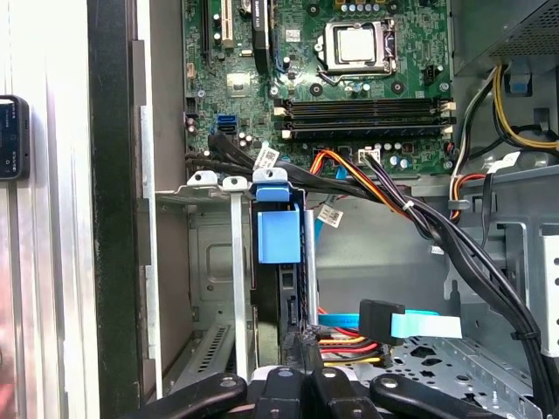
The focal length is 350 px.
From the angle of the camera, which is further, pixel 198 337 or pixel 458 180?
pixel 198 337

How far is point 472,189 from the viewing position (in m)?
0.283

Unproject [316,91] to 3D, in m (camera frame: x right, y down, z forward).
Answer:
(0.034, -0.111, 0.314)

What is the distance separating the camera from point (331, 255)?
33.1 centimetres

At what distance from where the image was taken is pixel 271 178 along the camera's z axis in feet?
0.565

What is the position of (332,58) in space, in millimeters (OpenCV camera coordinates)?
(48, -140, 311)

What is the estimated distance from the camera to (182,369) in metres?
0.231

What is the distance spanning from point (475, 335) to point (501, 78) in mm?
227

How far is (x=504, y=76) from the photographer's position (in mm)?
328

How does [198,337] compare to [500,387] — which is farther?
[198,337]

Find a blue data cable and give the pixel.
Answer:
(424, 325)

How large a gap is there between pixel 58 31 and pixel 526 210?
43.0 centimetres

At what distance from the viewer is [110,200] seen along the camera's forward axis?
156 mm

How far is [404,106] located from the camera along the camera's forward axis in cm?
31.0

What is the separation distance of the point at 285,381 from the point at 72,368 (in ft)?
1.033

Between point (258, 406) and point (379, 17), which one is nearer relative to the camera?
point (258, 406)

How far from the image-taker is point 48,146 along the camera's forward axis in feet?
1.082

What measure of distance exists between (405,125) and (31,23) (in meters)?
0.370
